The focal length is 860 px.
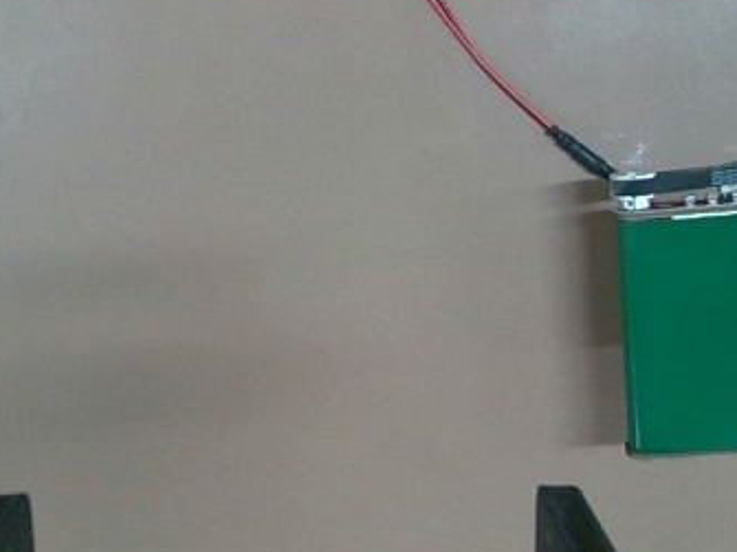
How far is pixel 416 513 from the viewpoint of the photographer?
0.637 m

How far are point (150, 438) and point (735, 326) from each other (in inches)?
15.95

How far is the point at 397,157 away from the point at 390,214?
0.040 metres

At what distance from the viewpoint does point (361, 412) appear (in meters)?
0.622

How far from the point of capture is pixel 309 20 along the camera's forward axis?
1.851ft

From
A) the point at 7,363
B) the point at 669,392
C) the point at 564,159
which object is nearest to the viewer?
the point at 669,392

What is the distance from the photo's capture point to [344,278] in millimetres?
602

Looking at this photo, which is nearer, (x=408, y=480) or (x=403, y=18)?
(x=403, y=18)

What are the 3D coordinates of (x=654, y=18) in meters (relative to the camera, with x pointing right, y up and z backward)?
(0.191, 0.172, -0.559)

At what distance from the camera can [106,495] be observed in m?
0.641

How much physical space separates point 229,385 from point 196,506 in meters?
0.096

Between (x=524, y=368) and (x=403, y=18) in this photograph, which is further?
(x=524, y=368)

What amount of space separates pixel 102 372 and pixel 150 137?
6.88 inches

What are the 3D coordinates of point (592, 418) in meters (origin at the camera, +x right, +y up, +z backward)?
(0.158, -0.100, -0.619)

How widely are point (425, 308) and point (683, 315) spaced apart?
0.556 feet

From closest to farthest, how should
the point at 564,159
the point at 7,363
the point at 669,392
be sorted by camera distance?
1. the point at 669,392
2. the point at 564,159
3. the point at 7,363

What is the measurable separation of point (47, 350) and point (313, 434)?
202mm

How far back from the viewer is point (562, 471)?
0.628 metres

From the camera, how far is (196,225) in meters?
0.596

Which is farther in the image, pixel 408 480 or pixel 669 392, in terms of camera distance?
pixel 408 480

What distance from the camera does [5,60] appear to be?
0.575 metres

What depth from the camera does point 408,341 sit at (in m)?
0.610

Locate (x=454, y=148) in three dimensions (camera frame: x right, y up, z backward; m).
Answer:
(0.058, 0.088, -0.581)
